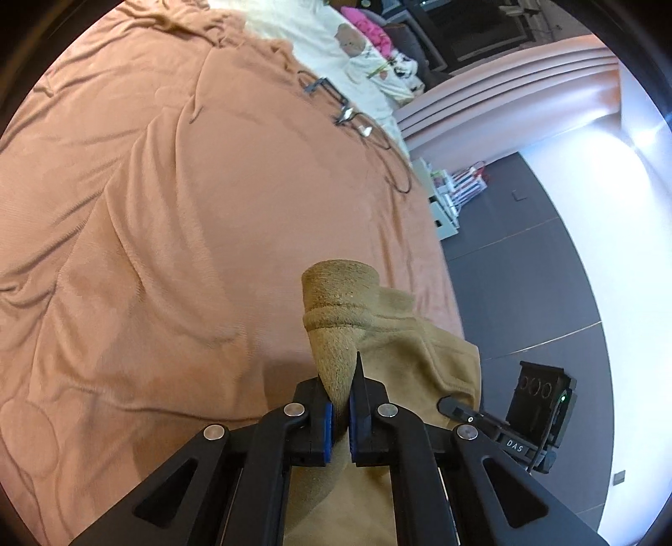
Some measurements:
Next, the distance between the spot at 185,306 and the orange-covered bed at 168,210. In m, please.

About 0.082m

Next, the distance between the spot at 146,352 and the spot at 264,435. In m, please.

About 0.121m

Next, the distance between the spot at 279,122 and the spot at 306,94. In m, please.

About 0.132m

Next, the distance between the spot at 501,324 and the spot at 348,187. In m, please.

About 1.310m

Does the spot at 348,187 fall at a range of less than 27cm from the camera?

No

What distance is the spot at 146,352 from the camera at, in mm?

About 128mm

